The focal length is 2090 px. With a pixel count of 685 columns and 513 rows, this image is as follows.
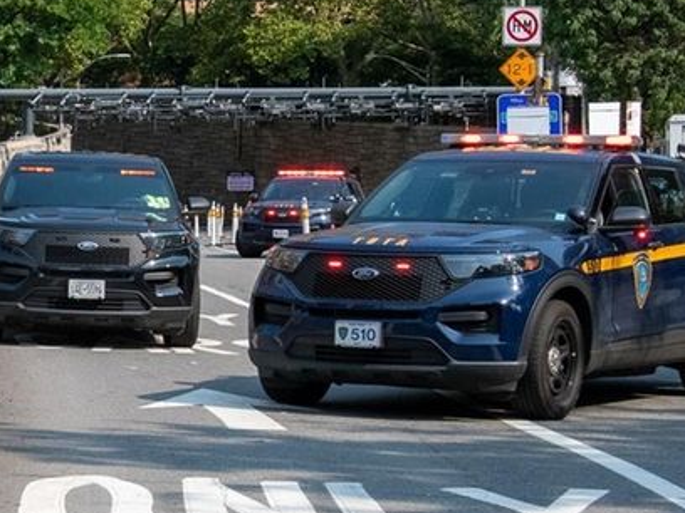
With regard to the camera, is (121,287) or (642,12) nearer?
(121,287)

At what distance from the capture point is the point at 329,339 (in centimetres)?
1292

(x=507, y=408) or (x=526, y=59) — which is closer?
(x=507, y=408)

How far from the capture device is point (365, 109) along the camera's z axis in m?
73.1

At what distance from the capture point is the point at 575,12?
5266cm

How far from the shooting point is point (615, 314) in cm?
1377

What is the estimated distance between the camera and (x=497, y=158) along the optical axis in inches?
565

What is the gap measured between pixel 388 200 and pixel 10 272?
454cm

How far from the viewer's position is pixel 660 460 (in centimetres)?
1139

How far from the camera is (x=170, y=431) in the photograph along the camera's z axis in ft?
39.4

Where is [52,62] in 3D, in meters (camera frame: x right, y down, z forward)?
(-10.44, -7.00, 75.14)

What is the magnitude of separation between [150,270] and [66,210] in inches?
52.9

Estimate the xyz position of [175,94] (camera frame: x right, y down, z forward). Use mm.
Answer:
(-5998, -5821, 75005)

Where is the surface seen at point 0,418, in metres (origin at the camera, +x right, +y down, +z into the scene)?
(-2.05, 0.97, 12.47)

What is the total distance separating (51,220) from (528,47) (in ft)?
104

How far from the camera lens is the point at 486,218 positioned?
13808 millimetres

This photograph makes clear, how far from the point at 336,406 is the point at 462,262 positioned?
168cm

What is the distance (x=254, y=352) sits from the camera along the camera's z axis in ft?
44.1

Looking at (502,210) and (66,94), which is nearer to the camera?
(502,210)

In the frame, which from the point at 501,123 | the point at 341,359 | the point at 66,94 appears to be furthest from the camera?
the point at 66,94

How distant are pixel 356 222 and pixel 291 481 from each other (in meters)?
4.36

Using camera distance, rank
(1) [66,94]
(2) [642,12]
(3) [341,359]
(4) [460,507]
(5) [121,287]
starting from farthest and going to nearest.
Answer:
(1) [66,94] → (2) [642,12] → (5) [121,287] → (3) [341,359] → (4) [460,507]

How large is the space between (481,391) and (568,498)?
9.50 feet
